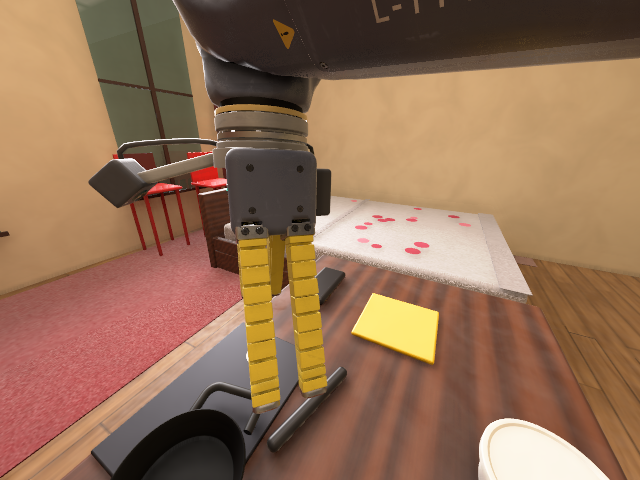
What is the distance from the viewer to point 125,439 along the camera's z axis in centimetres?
26.1

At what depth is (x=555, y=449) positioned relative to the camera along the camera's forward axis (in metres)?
0.230

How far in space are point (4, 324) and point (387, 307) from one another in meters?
2.379

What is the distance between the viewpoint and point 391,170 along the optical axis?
9.310ft

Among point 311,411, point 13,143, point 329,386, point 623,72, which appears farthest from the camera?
point 623,72

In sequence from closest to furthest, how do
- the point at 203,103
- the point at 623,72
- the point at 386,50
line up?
the point at 386,50 → the point at 623,72 → the point at 203,103

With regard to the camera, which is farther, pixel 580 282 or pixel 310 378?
pixel 580 282

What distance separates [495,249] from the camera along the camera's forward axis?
1.653 meters

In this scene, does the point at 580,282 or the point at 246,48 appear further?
the point at 580,282

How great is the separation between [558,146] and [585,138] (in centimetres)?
16.8

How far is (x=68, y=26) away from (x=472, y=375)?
10.411ft

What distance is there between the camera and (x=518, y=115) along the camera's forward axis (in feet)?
7.140

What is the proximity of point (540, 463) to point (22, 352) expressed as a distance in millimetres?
2168

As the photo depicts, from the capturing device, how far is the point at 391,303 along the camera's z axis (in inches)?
18.86

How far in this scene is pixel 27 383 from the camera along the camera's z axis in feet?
3.787

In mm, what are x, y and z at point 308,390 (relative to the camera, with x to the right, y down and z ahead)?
(-7, 93, 149)

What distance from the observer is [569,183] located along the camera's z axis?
2.172 m

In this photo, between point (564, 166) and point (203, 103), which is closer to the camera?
point (564, 166)

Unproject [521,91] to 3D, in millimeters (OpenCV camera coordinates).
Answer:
(1765, -1301, 2116)

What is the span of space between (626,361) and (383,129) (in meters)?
2.565

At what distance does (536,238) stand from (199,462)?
3167 millimetres

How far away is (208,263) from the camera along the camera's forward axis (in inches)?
89.52

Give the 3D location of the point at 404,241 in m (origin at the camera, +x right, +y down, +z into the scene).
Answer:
(0.620, 0.011, 1.773)
